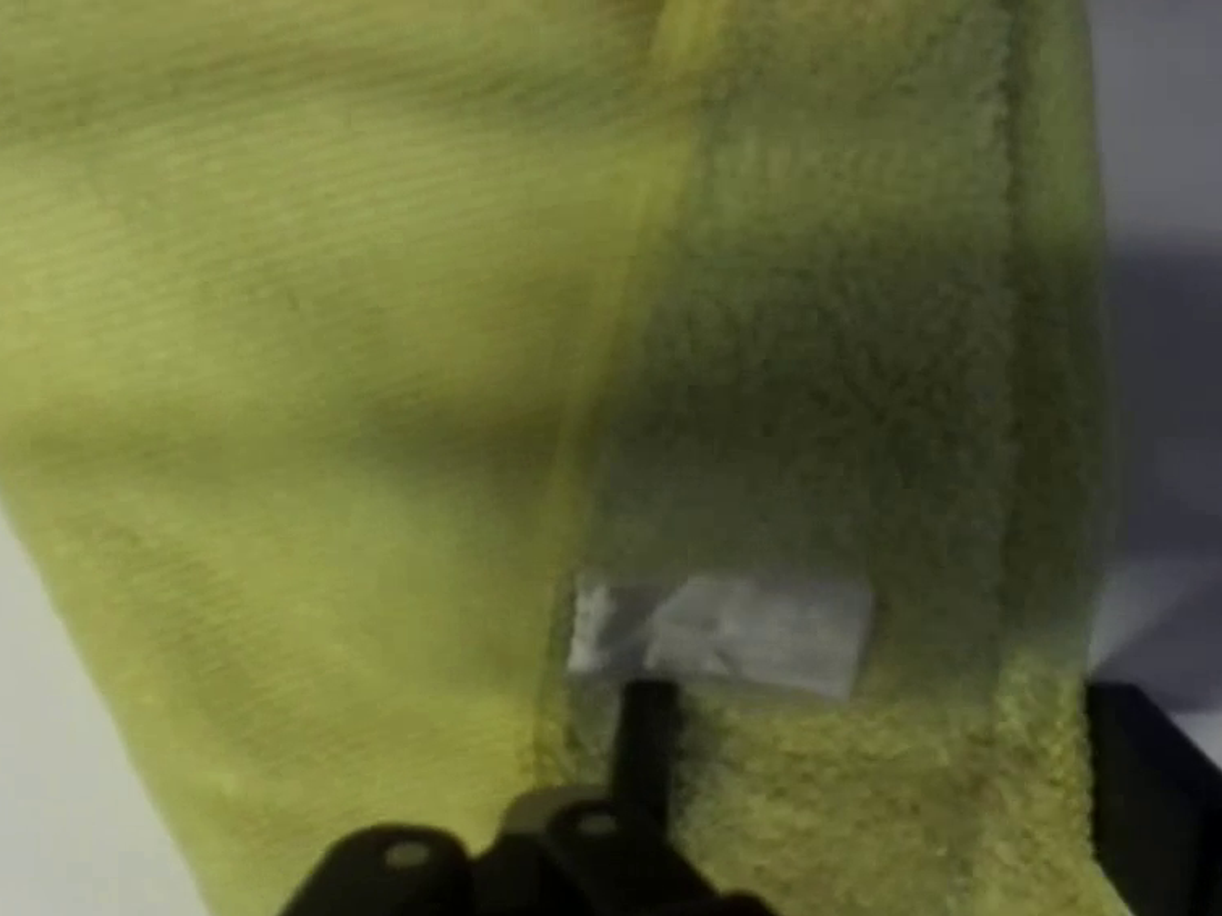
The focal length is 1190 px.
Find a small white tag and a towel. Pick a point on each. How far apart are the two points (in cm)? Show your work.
Small white tag: pixel (759, 630), depth ≈ 15.4 cm
Towel: pixel (363, 261), depth ≈ 14.1 cm
Offset in the image plane ≈ 6.5 cm
Depth offset = 15.4 - 14.1 = 1.3 cm
Distance = sqrt(offset in the image plane^2 + depth offset^2) = sqrt(6.5^2 + 1.3^2) = 6.6 cm
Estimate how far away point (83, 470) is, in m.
0.151
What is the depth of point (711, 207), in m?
0.136
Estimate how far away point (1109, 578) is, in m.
0.157
